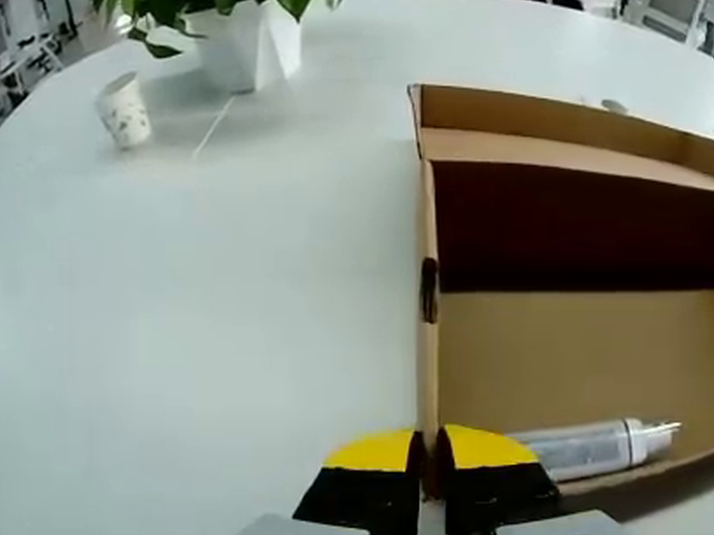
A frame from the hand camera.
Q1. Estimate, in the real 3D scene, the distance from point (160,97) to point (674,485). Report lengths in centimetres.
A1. around 73.2 centimetres

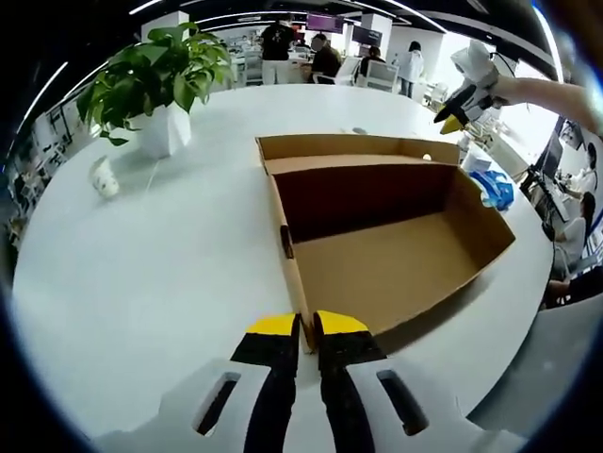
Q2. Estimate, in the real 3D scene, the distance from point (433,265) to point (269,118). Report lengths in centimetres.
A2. around 50.5 centimetres

